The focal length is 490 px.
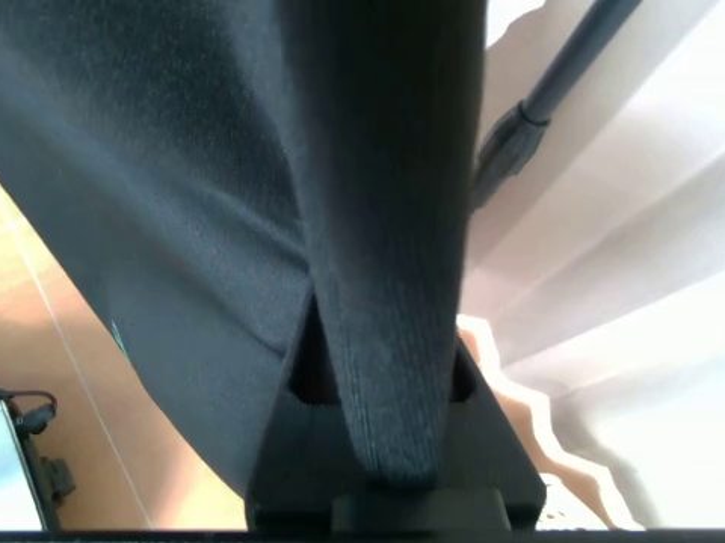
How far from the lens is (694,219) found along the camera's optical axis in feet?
2.125

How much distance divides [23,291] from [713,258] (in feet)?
4.076

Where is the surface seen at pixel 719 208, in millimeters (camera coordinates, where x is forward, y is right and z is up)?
(618, 436, 77)

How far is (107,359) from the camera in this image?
0.979m

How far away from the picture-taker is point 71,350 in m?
0.967

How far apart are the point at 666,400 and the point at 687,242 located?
0.292m

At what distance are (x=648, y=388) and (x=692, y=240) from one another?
0.291 meters

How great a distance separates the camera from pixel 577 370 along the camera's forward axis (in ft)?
3.077

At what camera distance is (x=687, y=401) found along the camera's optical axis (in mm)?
781

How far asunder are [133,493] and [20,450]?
0.956 feet

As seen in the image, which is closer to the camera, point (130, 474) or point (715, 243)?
point (715, 243)

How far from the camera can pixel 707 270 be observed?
667 millimetres

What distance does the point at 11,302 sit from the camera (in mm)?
977

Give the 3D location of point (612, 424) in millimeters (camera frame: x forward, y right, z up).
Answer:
(929, 464, -286)

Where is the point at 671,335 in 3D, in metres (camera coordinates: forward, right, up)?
(0.754, 0.462, -0.097)

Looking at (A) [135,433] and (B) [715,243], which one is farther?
(A) [135,433]

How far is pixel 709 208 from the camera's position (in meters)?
0.627

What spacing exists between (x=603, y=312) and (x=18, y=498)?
3.062ft

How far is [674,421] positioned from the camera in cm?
81.8

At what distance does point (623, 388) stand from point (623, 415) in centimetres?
6.4
